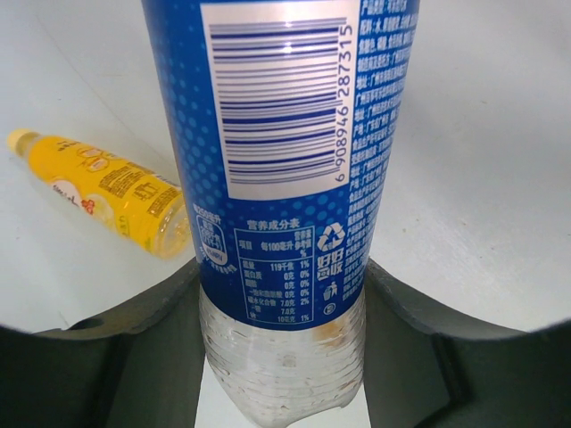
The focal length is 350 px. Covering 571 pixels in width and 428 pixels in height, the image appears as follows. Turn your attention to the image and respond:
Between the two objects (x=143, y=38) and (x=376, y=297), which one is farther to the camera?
(x=143, y=38)

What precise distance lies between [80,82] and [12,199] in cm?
15.6

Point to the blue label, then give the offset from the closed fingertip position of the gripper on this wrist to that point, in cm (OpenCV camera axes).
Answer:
(285, 134), offset (0.1, -3.4, -8.0)

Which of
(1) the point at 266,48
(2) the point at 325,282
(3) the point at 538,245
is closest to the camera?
(1) the point at 266,48

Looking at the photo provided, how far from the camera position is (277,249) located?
0.08 metres

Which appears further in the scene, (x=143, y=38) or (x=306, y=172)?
(x=143, y=38)

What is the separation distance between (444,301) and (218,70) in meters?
0.32

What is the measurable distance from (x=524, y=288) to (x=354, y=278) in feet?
0.93

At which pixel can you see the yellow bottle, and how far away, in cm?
[107, 192], 31.0 cm

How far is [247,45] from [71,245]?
0.40 m

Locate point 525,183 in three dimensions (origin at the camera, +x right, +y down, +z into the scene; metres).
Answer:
(0.212, -0.030, 0.309)

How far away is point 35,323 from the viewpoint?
38.9 cm

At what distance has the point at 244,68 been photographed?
0.06m

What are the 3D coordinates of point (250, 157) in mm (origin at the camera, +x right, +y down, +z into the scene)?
(-8, -12, 72)

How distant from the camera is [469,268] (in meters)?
0.32

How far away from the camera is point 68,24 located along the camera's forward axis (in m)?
0.39

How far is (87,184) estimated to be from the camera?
31.7 centimetres

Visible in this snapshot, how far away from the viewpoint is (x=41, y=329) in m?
0.39

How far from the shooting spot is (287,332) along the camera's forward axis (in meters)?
0.10
